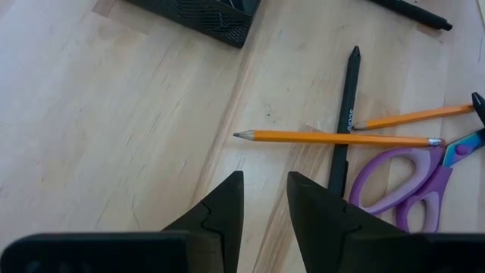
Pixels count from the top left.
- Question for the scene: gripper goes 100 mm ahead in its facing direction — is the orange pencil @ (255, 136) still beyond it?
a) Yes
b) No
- b)
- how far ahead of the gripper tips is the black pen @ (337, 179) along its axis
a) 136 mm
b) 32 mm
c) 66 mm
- c)
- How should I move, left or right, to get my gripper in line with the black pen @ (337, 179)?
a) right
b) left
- a)
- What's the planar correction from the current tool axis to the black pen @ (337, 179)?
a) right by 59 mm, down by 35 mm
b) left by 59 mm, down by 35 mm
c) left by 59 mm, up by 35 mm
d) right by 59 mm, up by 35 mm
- a)
